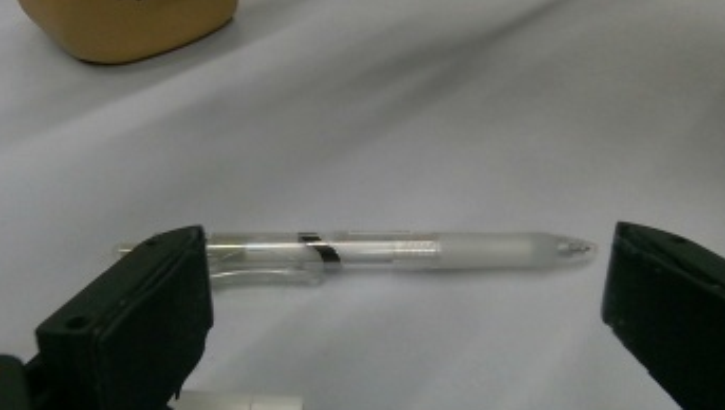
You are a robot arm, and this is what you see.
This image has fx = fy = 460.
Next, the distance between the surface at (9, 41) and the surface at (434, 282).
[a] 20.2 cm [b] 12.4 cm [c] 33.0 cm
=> [a] 20.2 cm
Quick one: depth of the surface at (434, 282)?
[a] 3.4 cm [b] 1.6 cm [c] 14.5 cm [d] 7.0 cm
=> [c] 14.5 cm
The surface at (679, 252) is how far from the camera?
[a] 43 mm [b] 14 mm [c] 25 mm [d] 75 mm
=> [d] 75 mm
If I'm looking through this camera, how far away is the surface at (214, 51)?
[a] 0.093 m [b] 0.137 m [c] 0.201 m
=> [c] 0.201 m
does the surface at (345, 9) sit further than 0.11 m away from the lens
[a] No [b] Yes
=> [b] Yes
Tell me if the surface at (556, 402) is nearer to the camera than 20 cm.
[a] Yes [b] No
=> [a] Yes
